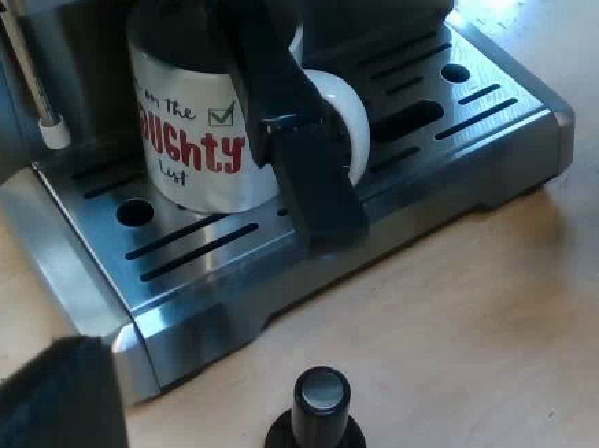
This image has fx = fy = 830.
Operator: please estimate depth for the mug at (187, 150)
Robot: About 15.6in
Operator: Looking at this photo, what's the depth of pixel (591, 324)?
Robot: About 18.4in
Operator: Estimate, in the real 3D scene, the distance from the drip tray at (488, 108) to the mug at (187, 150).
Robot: About 7.8in
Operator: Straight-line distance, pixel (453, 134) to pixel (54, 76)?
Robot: About 8.6in
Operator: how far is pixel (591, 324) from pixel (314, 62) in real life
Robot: About 8.9in
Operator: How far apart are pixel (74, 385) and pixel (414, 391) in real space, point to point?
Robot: About 13.7in
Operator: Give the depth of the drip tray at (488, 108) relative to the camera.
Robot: About 19.5in
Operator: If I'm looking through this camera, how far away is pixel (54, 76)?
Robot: About 16.0in
